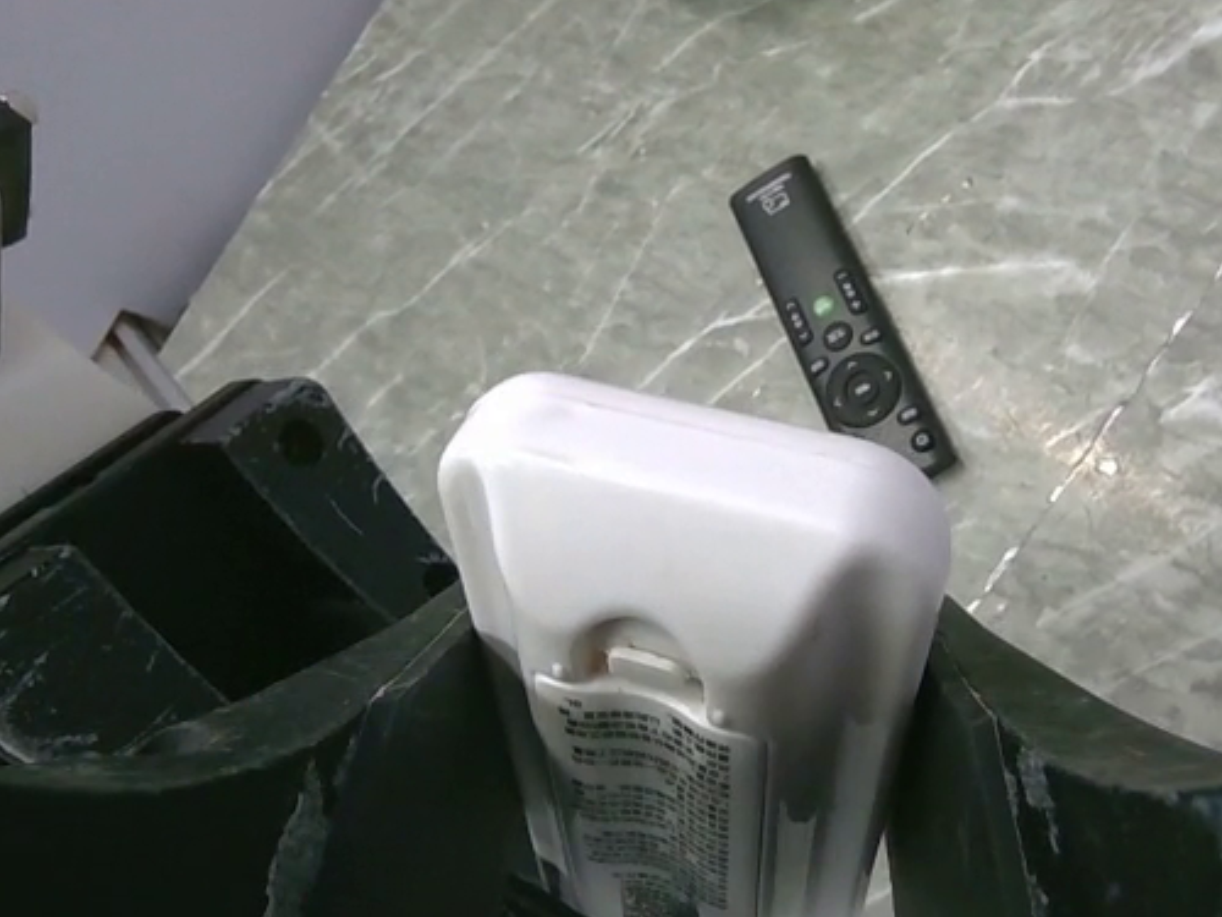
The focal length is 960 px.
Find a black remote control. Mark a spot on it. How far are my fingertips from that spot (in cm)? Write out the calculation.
Where the fingertips would meet: at (702, 566), depth ≈ 14.9 cm
Black remote control: at (873, 397), depth ≈ 36.5 cm
Ahead = object depth - fingertip depth = 36.5 - 14.9 = 21.6 cm
Right of the fingertips ≈ 5.7 cm
Down from the fingertips ≈ -3.7 cm
Straight-line distance = sqrt(ahead^2 + right^2 + down^2) = sqrt(21.6^2 + 5.7^2 + (-3.7)^2) = 22.6 cm
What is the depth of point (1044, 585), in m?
0.335
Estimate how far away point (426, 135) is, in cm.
53.8
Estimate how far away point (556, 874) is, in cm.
13.2
